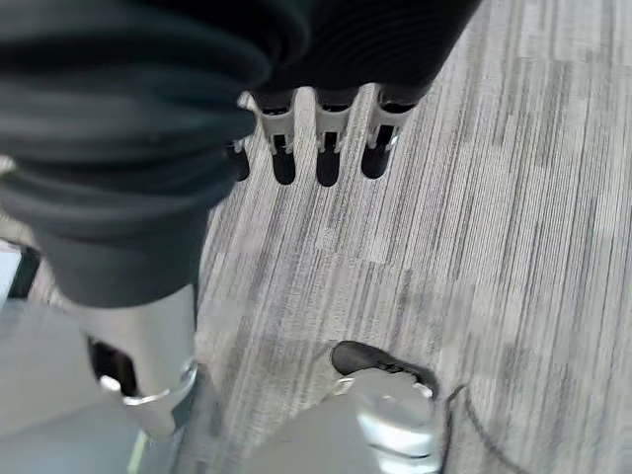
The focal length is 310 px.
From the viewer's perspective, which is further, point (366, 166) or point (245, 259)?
point (245, 259)

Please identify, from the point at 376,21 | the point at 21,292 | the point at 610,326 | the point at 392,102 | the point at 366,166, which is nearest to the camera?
the point at 376,21

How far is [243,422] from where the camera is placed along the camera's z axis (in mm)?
569

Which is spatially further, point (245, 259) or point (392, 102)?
point (245, 259)

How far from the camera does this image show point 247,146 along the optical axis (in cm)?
68.9

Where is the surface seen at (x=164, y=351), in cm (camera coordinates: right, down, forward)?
(-3.1, 2.3, 7.2)

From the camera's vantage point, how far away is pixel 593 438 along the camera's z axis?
0.486 metres

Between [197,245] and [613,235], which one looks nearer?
[197,245]

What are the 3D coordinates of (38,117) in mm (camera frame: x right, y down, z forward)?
(-35, -18, 42)

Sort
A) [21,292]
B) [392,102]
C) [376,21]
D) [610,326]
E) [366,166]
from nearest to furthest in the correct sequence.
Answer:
[376,21], [392,102], [366,166], [610,326], [21,292]

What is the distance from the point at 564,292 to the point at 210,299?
0.638m

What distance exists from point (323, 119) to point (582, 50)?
0.768 metres

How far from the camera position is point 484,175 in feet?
1.928

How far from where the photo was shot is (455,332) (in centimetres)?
55.0

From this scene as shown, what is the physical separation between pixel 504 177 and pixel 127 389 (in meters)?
0.679

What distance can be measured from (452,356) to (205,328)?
461 mm

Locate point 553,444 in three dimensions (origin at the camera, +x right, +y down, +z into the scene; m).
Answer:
(0.406, 0.309, 0.497)

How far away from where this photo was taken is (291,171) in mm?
173

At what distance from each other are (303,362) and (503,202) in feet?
1.535

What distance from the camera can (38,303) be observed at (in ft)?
2.293

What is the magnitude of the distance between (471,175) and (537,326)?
290 millimetres

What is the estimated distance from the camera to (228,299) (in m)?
0.623

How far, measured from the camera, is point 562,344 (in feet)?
1.734
